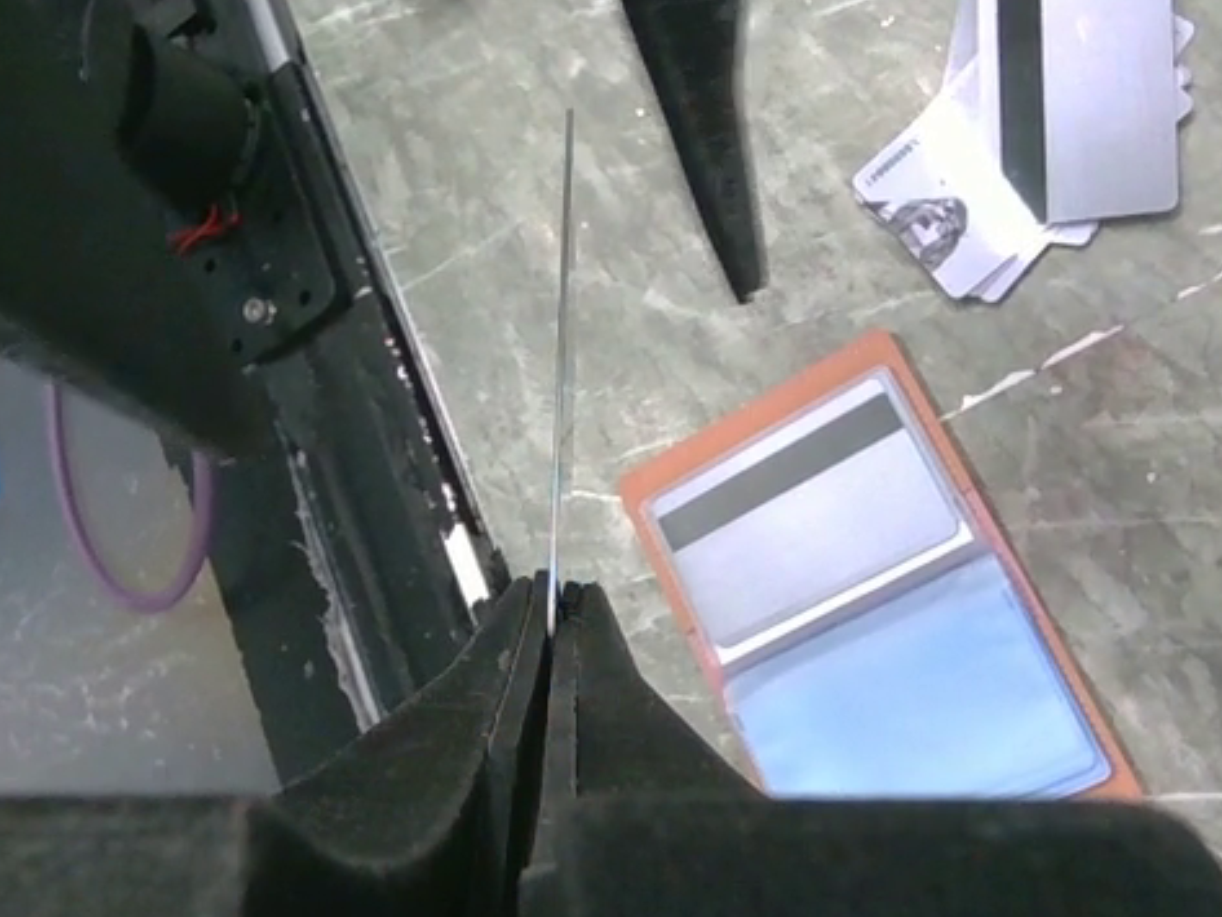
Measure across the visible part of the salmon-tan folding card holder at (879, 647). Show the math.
Actual span ≈ 10.0 cm
Edges: (732, 712), (1013, 558)
Apparent span = √((1013 − 732)² + (712 − 558)²) = 320 px
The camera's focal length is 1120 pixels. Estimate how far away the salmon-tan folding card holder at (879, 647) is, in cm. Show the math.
Depth = focal length × actual span ÷ apparent span = 1120 × 10.0 ÷ 320 = 35.0 cm
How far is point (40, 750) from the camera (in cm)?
50.9
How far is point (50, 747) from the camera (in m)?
0.507
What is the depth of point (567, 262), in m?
0.412
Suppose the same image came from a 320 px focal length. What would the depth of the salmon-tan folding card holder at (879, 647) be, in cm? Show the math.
Depth = focal length × actual span ÷ apparent span = 320 × 10.0 ÷ 320 = 10.0 cm
